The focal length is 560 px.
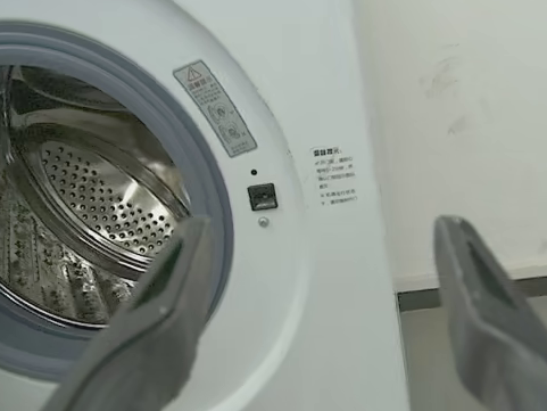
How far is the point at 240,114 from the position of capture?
447 millimetres

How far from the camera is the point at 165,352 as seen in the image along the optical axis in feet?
0.289

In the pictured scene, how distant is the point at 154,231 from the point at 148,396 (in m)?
0.845

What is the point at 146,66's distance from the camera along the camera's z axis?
1.463 ft

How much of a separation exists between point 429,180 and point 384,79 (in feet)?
0.673

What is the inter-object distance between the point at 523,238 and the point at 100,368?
107.2 centimetres

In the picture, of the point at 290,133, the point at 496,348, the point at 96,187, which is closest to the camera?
the point at 496,348

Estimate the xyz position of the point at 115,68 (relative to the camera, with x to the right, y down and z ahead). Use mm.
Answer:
(-123, -107, 447)

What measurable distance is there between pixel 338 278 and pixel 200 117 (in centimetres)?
17.2

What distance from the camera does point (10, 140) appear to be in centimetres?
89.0

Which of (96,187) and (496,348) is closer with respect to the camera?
(496,348)

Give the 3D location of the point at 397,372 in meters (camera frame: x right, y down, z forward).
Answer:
(0.108, 0.147, 0.492)

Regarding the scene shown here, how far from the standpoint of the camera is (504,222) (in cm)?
102.8

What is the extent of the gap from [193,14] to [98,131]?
51.4cm

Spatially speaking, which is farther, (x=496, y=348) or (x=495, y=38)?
(x=495, y=38)

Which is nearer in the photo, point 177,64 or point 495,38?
point 177,64

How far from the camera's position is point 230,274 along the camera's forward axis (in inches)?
19.73

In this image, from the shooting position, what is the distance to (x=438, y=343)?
99.5 cm

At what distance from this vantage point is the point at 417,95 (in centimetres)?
96.6

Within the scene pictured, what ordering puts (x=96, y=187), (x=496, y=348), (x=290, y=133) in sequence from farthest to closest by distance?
(x=96, y=187) > (x=290, y=133) > (x=496, y=348)

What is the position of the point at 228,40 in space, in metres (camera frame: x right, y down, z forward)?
(-0.033, -0.119, 0.409)

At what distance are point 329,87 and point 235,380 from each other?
293 millimetres

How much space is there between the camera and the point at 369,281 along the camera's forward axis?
0.462 metres
